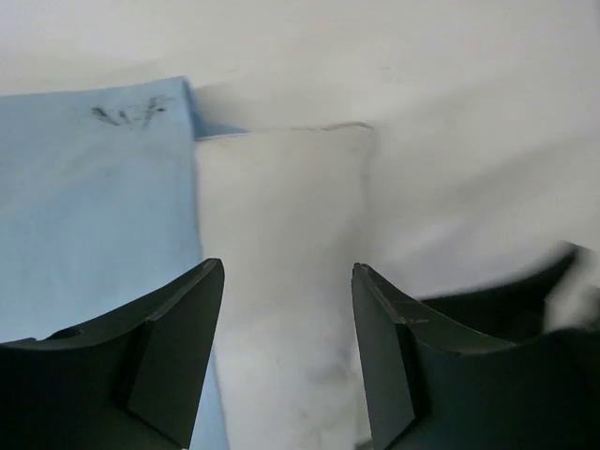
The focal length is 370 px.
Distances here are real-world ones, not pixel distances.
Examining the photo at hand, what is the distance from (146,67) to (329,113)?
18.6 cm

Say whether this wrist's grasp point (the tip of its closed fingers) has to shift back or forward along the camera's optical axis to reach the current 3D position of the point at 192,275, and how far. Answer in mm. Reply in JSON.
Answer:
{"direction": "back", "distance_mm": 26}

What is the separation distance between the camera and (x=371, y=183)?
1.322ft

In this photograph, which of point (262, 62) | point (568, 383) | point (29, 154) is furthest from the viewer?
point (262, 62)

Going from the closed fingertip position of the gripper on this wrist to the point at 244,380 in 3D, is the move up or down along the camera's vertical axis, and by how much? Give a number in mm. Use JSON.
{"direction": "down", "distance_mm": 90}

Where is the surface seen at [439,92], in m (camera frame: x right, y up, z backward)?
(0.154, 0.151, -0.405)

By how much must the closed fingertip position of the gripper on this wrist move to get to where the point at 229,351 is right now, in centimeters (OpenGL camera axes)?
(-4.4, -6.9, -10.8)

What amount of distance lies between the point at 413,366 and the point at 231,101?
349mm

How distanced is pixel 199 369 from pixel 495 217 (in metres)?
0.412

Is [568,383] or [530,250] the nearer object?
[568,383]

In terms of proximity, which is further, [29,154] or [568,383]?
[29,154]

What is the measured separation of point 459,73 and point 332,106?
0.152 metres

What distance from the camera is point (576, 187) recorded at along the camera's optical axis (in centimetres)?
44.4

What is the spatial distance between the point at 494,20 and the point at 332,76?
0.651 feet

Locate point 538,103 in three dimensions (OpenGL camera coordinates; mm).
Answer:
(279, 146, -426)

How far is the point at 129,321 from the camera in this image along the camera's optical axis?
0.275ft

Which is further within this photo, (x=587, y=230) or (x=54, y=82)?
(x=587, y=230)

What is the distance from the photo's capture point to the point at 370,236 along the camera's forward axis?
1.340ft

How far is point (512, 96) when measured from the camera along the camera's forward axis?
41.9 centimetres

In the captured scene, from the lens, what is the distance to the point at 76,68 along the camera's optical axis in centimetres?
34.2

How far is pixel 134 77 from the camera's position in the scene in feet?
1.154

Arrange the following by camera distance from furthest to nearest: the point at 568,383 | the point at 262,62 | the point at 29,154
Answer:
the point at 262,62
the point at 29,154
the point at 568,383

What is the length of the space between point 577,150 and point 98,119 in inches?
20.19

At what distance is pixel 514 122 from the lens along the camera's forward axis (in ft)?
1.387

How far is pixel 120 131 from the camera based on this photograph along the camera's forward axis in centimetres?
27.2

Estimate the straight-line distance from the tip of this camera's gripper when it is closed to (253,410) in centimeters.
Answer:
16.2

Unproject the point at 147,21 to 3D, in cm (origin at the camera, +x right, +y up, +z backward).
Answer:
(-14.6, 19.8, -34.8)
